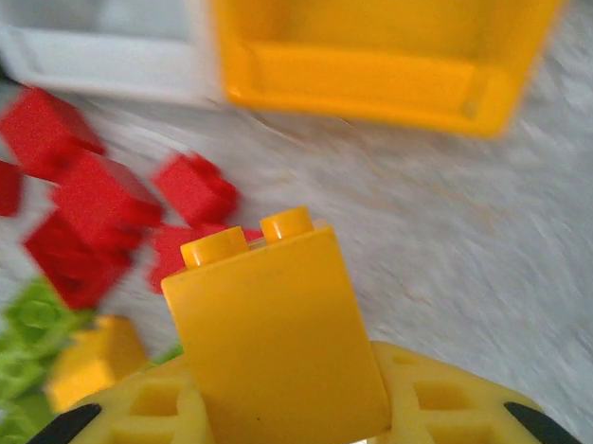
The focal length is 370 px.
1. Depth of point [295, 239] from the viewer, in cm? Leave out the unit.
6.7
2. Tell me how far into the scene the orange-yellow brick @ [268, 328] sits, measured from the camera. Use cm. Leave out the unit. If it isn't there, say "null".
6.5
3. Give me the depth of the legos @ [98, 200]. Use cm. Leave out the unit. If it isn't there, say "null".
17.7
